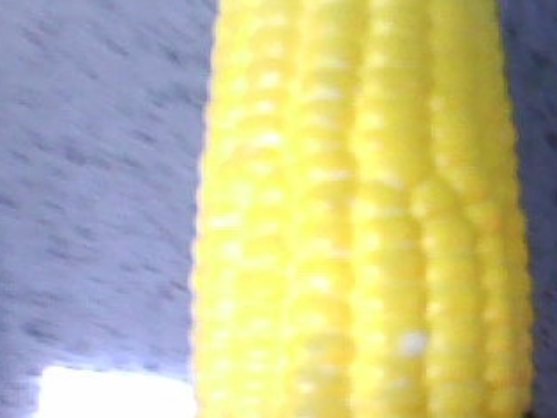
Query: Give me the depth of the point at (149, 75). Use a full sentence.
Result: The camera is separated from the point at (149, 75) by 19.9 cm.
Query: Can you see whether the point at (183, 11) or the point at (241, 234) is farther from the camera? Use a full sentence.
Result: Depth comparison of the point at (183, 11) and the point at (241, 234): the farther is the point at (183, 11).
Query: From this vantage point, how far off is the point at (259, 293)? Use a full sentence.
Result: The distance between the lens and the point at (259, 293) is 9.8 cm.
